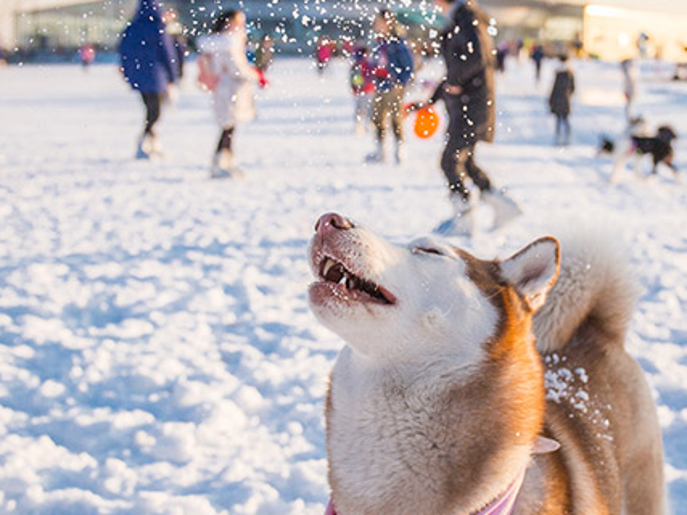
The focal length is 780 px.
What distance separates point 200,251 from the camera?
6282 millimetres

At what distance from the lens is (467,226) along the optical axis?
255 inches

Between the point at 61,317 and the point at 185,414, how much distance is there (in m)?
1.57

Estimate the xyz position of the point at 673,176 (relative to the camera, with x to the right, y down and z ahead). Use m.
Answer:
(5.19, -1.29, 11.67)

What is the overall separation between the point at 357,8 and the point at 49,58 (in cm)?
4780

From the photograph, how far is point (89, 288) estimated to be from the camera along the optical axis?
5.33 metres

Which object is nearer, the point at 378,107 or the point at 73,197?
the point at 73,197

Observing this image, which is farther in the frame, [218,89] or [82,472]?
[218,89]

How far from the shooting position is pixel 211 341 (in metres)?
4.41

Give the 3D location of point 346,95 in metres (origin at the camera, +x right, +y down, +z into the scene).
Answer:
(0.13, -4.70, 22.82)

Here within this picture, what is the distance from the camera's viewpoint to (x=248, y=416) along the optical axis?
3.54m

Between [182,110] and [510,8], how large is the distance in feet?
129

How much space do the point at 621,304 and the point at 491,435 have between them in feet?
3.12

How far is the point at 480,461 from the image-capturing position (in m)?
1.60

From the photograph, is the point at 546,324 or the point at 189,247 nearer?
the point at 546,324

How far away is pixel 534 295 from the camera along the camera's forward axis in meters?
1.74

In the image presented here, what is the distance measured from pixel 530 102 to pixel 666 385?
2063cm

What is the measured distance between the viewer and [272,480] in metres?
3.00

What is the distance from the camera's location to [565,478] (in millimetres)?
1814

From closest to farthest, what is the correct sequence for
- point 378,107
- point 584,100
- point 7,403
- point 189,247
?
point 7,403 → point 189,247 → point 378,107 → point 584,100

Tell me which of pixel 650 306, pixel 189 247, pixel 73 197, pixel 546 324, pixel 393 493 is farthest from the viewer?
pixel 73 197

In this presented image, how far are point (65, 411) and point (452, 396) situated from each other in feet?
8.10

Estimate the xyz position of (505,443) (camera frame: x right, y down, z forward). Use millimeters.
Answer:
(342, 393, 1608)
